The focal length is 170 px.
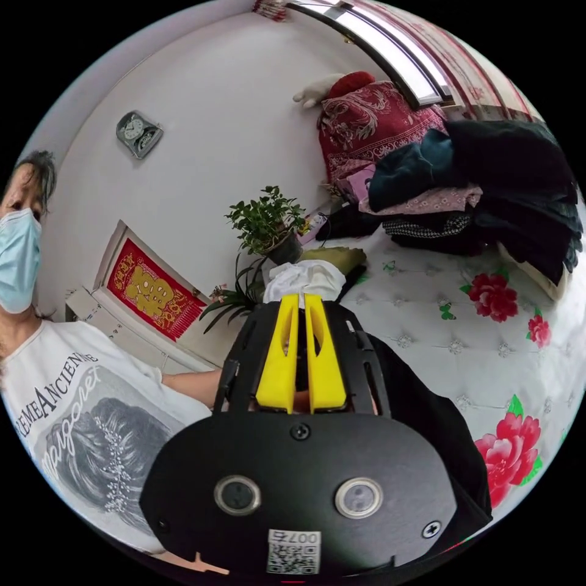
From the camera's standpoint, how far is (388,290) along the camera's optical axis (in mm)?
407

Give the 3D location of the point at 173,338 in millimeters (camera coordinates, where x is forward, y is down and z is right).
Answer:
(1304, 356, -1070)

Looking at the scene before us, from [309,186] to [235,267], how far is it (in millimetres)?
779

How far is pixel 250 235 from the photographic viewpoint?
0.72 metres

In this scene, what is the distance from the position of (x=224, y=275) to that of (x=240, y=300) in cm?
24.1

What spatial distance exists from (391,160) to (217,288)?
122.5cm

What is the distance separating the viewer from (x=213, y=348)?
144.7 cm

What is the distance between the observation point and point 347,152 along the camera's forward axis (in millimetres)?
779

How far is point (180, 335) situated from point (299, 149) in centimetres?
174.6

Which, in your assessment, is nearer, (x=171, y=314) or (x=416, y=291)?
(x=416, y=291)

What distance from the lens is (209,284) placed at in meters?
1.16

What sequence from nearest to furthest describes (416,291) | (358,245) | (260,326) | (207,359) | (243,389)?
1. (243,389)
2. (260,326)
3. (416,291)
4. (358,245)
5. (207,359)

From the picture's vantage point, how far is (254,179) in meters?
0.93

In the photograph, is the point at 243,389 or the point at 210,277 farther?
the point at 210,277

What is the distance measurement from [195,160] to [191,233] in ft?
1.54

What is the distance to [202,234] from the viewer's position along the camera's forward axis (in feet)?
3.26

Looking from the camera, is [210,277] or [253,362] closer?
[253,362]

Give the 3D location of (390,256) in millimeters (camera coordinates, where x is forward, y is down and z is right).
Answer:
(481, -135, 309)

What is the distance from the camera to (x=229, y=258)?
1.14 meters

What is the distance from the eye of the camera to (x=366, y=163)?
0.70 meters

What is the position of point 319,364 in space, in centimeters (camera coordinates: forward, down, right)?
(7.1, 2.8, 1.2)

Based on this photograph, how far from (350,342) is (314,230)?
94.4cm

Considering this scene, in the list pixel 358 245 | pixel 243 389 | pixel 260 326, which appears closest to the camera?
pixel 243 389
